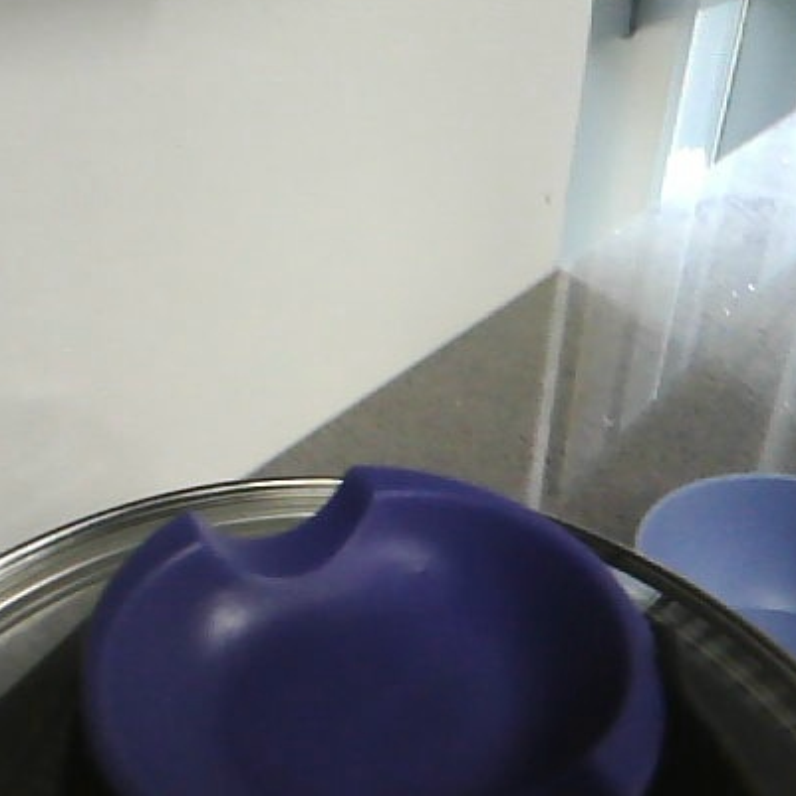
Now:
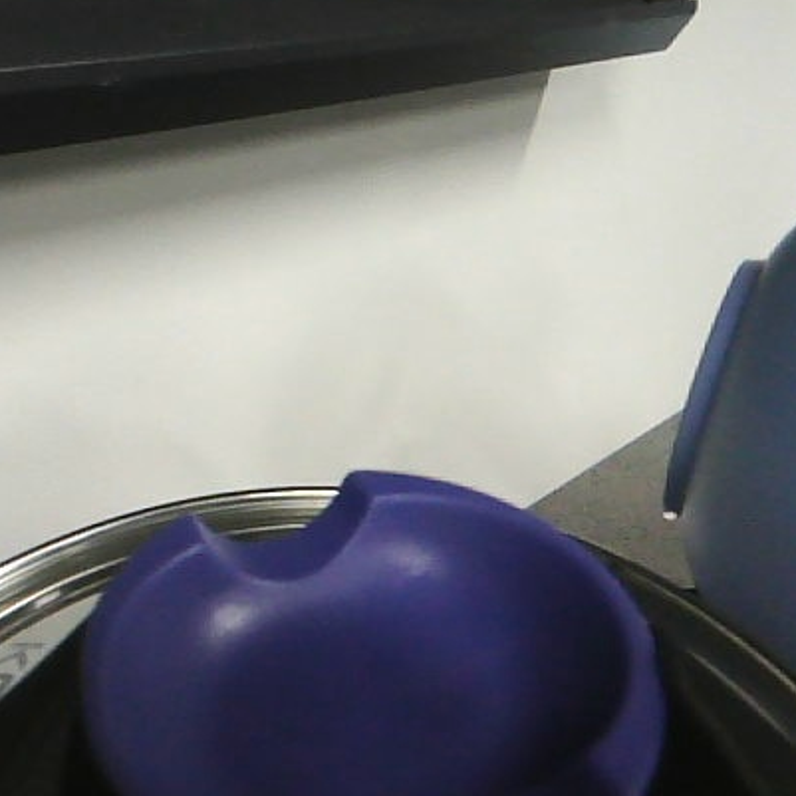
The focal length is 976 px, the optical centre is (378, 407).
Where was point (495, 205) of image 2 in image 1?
[130, 65]
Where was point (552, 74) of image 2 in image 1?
out of view
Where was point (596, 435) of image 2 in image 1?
[341, 375]
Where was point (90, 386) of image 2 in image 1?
out of view
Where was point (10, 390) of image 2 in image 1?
out of view
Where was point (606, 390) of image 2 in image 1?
[347, 319]
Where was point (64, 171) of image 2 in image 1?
out of view
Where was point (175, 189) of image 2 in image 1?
out of view
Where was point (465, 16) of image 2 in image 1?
out of view
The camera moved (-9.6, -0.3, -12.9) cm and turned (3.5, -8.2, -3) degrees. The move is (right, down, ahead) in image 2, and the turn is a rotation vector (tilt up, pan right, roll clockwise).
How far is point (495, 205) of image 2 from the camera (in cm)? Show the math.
Same point in image 1: (130, 65)
Lens distortion: small
Without the rotation = (130, 65) rotated by (-3.5, 8.2, 3) degrees = (293, 130)
Shift in x = 293 − 495 = -202 px
Pixels from centre = 293 − 378 = -85 px
Depth = (focal length × move right − pixels from centre × move ahead) / shift = (976 × (-9.6) − (-85) × (-12.9)) / (-202) = (-9369.6 − 1096.5) / (-202) = -10466.1 / (-202) = 51.8 cm
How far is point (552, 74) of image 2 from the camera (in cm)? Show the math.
Same point in image 1: out of view, so can't triangulate
Depth by eye ≈ 52.0 cm
